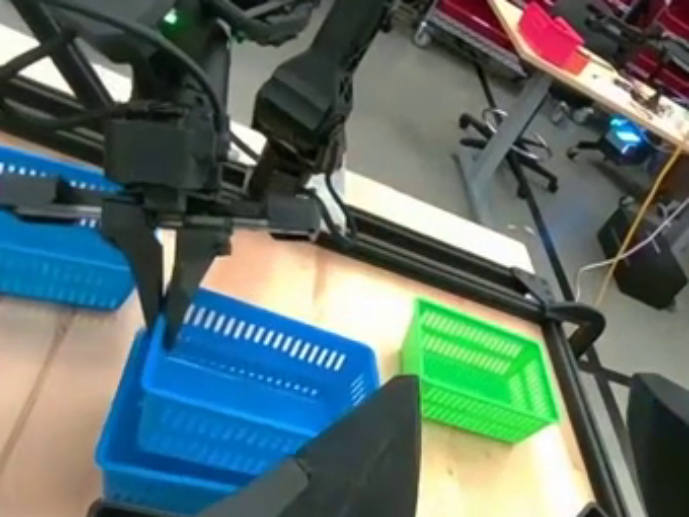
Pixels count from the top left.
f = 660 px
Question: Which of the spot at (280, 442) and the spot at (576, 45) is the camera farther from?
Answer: The spot at (576, 45).

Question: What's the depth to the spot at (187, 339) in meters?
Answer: 0.486 metres.

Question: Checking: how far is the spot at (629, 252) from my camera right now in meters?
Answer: 2.773 metres.

